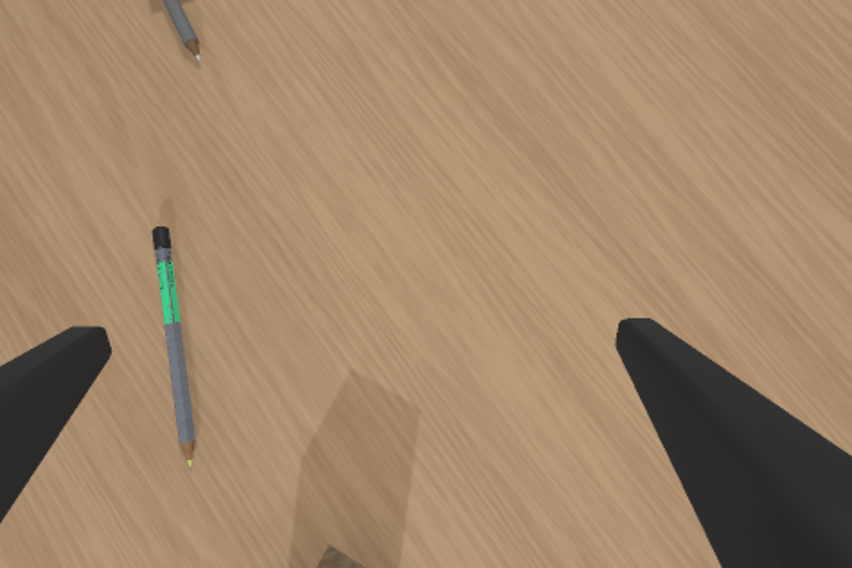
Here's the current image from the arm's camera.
gripper-frame up/down to the pencil at pixel 175,342: Down by 2.7 inches.
fingertip-to-point at 182,437 distance: 6.1 inches.
finger alignment to the point at 570,355: Right by 3.1 inches, then down by 2.9 inches.
